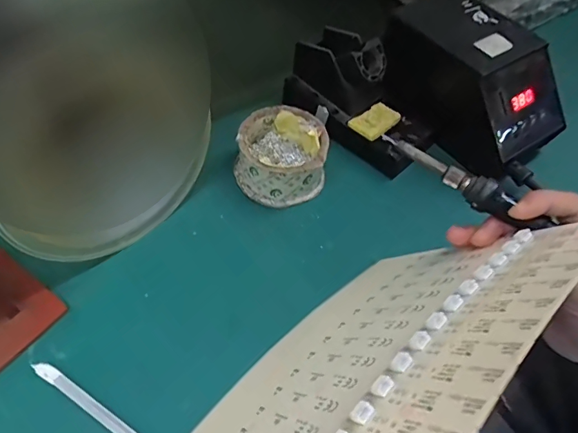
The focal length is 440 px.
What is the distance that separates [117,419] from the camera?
305 mm

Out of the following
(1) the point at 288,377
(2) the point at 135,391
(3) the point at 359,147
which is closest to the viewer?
(1) the point at 288,377

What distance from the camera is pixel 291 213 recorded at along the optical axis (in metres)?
0.423

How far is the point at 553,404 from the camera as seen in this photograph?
1.885ft

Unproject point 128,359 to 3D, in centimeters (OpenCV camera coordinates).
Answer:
(-12.4, 11.1, 34.1)

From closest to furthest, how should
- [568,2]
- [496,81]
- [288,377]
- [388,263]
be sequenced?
1. [288,377]
2. [388,263]
3. [496,81]
4. [568,2]

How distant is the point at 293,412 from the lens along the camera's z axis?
231 millimetres

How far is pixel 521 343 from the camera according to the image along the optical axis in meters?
0.168

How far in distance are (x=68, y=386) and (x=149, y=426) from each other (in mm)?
64

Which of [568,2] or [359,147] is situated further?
[568,2]

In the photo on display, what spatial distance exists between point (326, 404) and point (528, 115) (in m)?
0.369

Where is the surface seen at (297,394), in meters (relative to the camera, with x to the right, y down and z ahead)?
(0.005, 0.099, 0.244)

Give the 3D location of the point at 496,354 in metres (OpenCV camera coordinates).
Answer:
(0.082, 0.055, 0.172)

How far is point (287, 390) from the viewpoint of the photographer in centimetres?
25.5

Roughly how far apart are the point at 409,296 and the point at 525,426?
477 mm

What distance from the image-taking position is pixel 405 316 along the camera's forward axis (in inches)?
9.81

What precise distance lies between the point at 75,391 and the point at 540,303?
0.993 ft

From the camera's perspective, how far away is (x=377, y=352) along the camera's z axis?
23.1 cm

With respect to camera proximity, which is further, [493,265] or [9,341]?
[9,341]

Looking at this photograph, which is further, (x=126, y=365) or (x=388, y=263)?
(x=388, y=263)

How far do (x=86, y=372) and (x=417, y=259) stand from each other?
0.264 meters

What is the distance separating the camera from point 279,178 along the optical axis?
0.401m

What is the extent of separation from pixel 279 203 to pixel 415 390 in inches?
10.37
